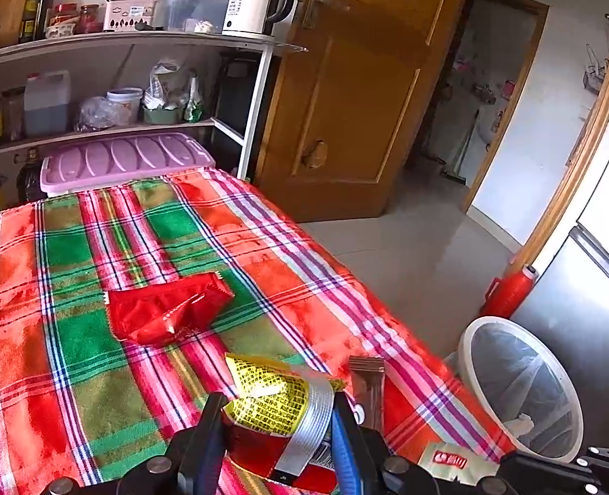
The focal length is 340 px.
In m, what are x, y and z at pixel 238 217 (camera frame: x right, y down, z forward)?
(-0.071, -0.034, 0.360)

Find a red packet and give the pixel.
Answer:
[167, 308]

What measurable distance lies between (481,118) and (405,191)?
191.8cm

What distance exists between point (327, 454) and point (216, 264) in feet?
0.694

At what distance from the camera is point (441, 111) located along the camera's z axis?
294.6 centimetres

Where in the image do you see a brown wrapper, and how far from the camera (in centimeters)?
(366, 385), 20.7 centimeters

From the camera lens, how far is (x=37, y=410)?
0.423ft

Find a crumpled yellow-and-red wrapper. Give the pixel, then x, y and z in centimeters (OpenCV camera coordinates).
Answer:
(277, 413), at (-0.8, 5.1, 9.5)

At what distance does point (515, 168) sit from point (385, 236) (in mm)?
1403

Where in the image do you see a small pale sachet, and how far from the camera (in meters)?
[452,461], 0.112 meters

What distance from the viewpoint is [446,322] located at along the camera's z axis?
1210 mm

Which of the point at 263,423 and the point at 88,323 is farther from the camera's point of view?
the point at 88,323

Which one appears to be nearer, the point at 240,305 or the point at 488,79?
the point at 240,305

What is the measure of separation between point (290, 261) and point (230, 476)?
0.668ft

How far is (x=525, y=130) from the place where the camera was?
196.8 centimetres

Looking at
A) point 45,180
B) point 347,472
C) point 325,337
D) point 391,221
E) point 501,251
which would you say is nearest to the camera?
point 347,472

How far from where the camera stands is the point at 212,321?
9.07 inches

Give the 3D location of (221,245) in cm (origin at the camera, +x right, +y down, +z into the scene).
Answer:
(-7.7, -0.3, 30.7)

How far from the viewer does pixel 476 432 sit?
0.205m

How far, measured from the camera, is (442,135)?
3.159m

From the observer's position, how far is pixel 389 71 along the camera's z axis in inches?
47.91
